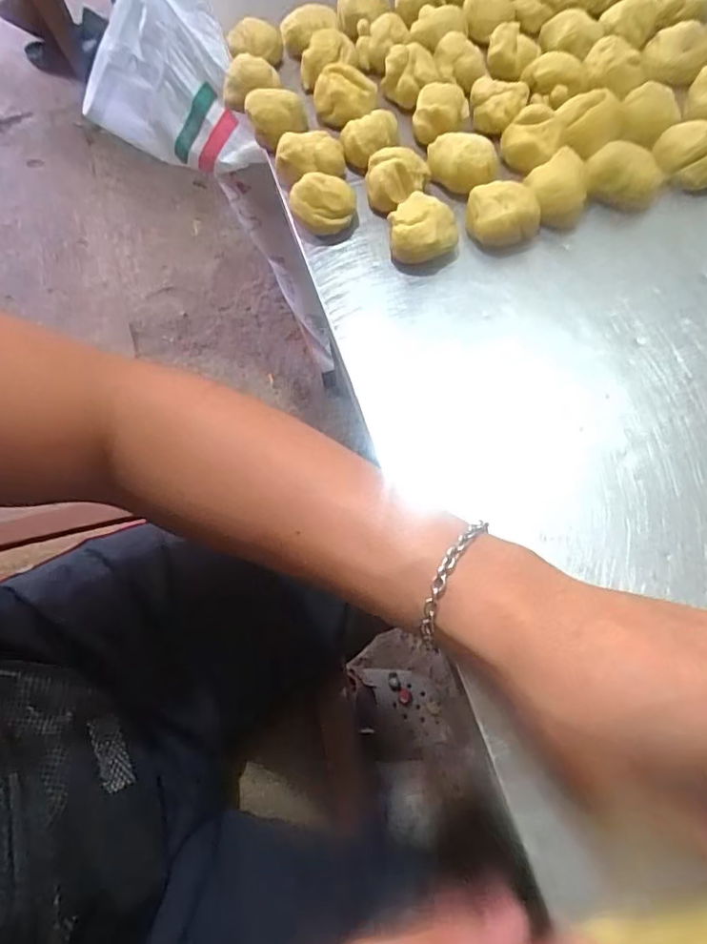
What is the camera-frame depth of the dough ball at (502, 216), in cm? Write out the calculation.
Opposite edges: (465, 215), (540, 215)
Real size across the view ~ 4.9 cm
Size in pixels = 540 - 465 = 75 px
Focal length ~ 580 px
Depth = focal length * real size / size in pixels = 580 * 4.9 / 75 = 37.9 cm
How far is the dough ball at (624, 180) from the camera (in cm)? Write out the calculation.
Opposite edges: (586, 175), (663, 176)
Real size across the view ~ 5.1 cm
Size in pixels = sqrt((663 - 586)**2 + (176 - 175)**2) = 77 px
Depth = focal length * real size / size in pixels = 580 * 5.1 / 77 = 38.4 cm
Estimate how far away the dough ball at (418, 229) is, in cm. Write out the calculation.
Opposite edges: (419, 191), (419, 267)
Real size across the view ~ 4.9 cm
Size in pixels = 267 - 191 = 76 px
Depth = focal length * real size / size in pixels = 580 * 4.9 / 76 = 37.4 cm
